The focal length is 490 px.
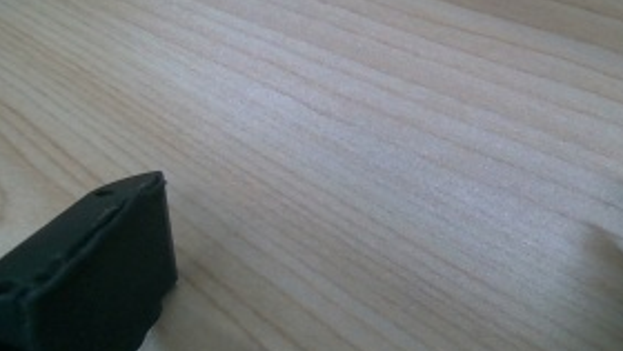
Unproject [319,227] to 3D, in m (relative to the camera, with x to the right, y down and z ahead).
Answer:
(0.002, 0.011, 0.102)

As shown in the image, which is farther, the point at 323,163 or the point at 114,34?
the point at 114,34

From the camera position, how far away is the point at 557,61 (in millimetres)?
113

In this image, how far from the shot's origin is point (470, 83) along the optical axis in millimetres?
113

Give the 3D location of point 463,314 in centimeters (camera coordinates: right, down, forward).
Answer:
(2.9, 2.7, 9.2)

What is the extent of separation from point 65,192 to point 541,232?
10.2 centimetres

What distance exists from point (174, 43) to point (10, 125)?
0.137 feet

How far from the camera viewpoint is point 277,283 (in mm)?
98

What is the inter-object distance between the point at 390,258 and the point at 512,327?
0.027 m

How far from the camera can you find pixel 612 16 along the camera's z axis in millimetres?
117

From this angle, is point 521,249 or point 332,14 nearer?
point 521,249

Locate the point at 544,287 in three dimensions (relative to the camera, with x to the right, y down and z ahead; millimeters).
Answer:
(46, 22, 92)

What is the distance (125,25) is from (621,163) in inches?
4.95

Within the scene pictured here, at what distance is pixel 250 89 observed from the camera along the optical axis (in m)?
0.117

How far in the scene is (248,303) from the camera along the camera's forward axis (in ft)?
0.318

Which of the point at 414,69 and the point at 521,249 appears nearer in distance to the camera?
the point at 521,249

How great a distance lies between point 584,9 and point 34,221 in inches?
5.53

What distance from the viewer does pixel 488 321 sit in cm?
9.1

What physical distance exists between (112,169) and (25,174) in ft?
0.062

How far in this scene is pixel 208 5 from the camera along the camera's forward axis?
0.130m

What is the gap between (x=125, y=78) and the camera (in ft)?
0.399
